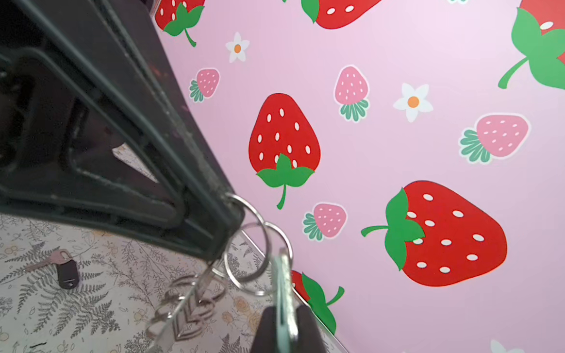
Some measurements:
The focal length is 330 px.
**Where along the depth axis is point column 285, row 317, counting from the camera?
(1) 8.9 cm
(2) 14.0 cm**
(1)

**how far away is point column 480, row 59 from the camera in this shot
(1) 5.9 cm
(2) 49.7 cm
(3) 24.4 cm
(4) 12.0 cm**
(2)

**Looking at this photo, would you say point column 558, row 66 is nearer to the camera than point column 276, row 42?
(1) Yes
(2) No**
(1)

